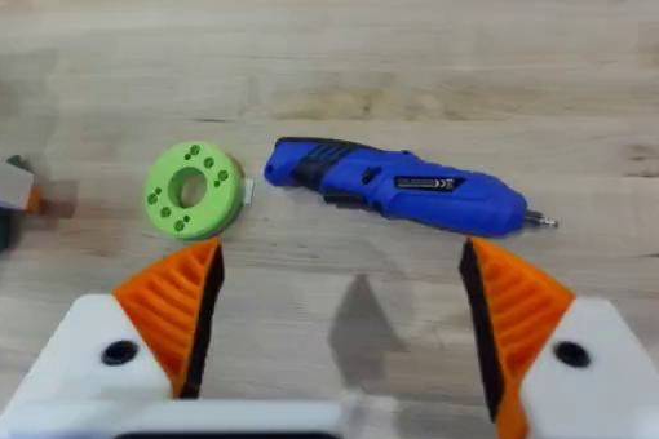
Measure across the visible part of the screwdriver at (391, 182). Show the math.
Real size ~ 21.8 cm
Edge pixels: (269, 156), (543, 216)
Apparent size = sqrt((543 - 269)**2 + (216 - 156)**2) = 280 px
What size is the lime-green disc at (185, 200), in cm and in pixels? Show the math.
Real size ~ 9.0 cm
Edge pixels: (160, 231), (226, 152)
Apparent size = sqrt((226 - 160)**2 + (231 - 152)**2) = 103 px
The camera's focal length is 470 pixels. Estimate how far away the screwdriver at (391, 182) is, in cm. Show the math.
Distance from the camera = focal length * real size / apparent size = 470 * 21.8 / 280 = 36.6 cm
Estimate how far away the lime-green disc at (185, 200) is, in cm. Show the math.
Distance from the camera = focal length * real size / apparent size = 470 * 9.0 / 103 = 41.1 cm
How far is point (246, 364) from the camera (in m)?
0.392
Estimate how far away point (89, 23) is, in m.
0.506
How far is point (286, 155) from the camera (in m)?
0.372
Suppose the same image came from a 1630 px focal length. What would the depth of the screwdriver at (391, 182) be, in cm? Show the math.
Distance from the camera = focal length * real size / apparent size = 1630 * 21.8 / 280 = 126.9 cm
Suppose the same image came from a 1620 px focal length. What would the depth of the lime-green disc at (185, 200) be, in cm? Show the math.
Distance from the camera = focal length * real size / apparent size = 1620 * 9.0 / 103 = 141.6 cm
